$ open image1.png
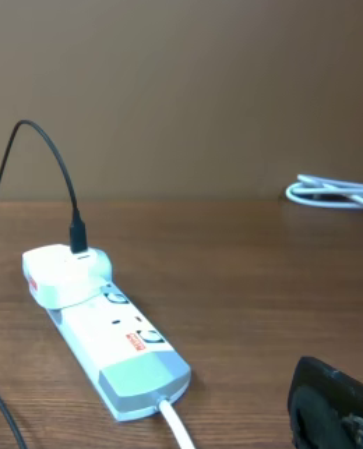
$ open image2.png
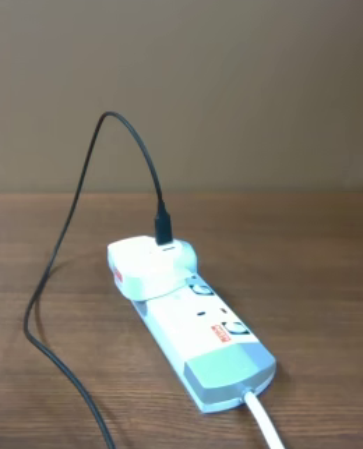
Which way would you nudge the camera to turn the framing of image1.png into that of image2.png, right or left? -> left
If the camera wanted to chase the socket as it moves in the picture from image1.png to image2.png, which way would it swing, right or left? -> right
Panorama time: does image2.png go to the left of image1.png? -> yes
